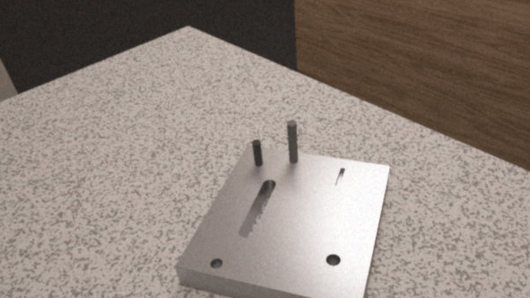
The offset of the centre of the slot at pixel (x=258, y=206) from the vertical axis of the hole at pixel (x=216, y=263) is 0.07 m.
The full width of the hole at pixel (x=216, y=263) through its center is 0.01 m.
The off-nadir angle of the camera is 52 degrees.
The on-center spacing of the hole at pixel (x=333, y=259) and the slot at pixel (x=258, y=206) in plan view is 0.09 m.
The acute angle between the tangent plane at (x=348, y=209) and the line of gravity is 90 degrees.
